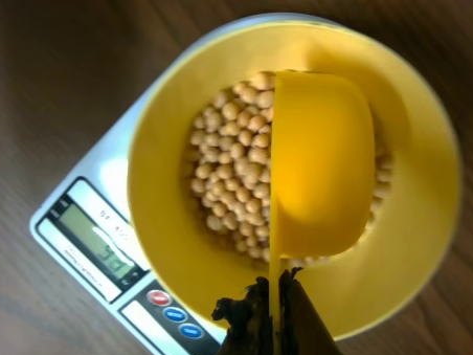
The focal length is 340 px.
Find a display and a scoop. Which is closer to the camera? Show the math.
Display: pixel (73, 219), depth ≈ 20.1 cm
Scoop: pixel (322, 179), depth ≈ 9.8 cm
Compare the depths: 9.8 < 20.1
Answer: scoop
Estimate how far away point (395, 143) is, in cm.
14.5
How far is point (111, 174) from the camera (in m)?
0.19
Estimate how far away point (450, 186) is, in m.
0.12
